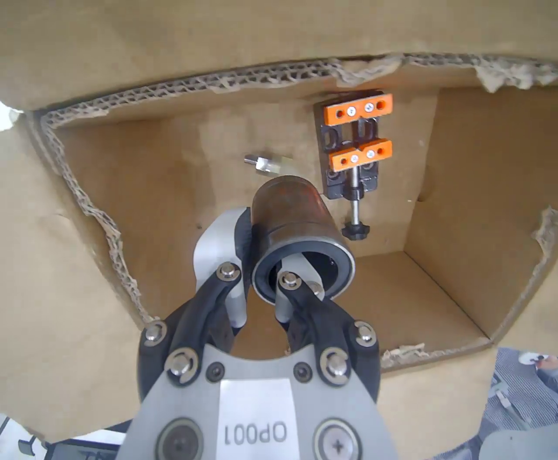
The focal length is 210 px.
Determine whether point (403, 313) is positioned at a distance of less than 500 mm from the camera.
yes

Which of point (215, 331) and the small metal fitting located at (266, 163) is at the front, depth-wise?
point (215, 331)

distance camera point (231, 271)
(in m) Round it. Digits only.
0.09

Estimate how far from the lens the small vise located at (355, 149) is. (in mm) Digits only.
197

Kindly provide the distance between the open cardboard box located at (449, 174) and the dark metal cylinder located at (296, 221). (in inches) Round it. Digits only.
9

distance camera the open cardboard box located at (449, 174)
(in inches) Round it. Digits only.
9

